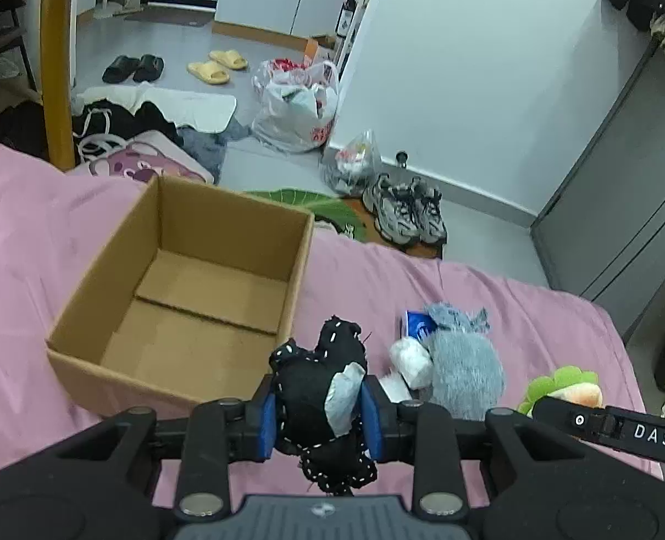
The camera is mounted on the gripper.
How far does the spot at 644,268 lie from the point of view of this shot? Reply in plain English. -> In this image, the depth of the spot at 644,268 is roughly 97.1 cm.
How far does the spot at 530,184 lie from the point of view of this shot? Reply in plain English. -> In this image, the depth of the spot at 530,184 is roughly 147.1 cm.
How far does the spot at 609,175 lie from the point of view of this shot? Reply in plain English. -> In this image, the depth of the spot at 609,175 is roughly 117.9 cm.
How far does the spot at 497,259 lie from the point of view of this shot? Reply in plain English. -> In this image, the depth of the spot at 497,259 is roughly 140.0 cm.
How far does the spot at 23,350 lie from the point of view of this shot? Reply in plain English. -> In this image, the depth of the spot at 23,350 is roughly 28.9 cm.
